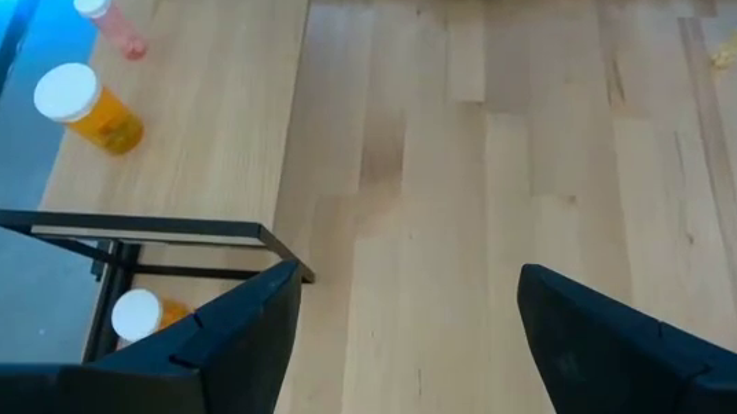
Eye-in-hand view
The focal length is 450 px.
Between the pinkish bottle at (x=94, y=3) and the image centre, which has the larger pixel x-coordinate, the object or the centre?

the centre

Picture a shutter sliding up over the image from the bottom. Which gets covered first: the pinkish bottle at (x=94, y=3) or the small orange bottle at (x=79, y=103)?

the small orange bottle

